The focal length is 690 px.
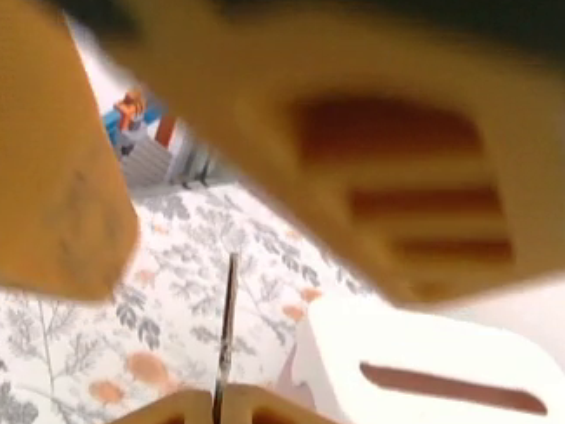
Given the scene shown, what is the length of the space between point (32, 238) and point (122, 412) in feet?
1.209

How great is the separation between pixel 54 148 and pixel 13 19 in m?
0.018

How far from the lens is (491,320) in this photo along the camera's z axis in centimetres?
65.8

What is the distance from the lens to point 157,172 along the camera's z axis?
0.781m

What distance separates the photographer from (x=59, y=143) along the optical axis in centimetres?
9.4

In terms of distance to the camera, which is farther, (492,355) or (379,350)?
(492,355)

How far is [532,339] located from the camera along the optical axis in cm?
63.5

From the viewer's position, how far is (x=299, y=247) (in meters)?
0.702

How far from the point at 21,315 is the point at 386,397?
0.820 ft

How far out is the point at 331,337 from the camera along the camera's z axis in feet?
1.414

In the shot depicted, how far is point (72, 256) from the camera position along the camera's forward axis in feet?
0.320

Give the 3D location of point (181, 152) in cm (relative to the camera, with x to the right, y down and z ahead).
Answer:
(-11.9, -7.1, 79.6)

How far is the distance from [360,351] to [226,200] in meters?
0.328

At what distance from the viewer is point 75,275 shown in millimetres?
98

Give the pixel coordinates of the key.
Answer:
(226, 315)

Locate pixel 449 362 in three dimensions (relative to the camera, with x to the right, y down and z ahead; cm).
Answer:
(10.7, 9.7, 46.5)
